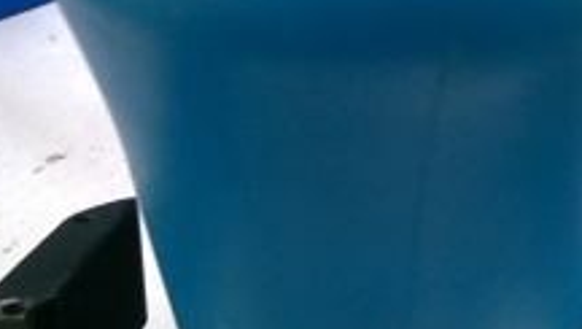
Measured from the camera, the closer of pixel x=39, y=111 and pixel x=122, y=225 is pixel x=122, y=225.
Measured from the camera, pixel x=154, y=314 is 20.5 centimetres away.
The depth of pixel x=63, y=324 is 7.0 centimetres.
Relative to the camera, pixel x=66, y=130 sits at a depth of 30.2 centimetres.
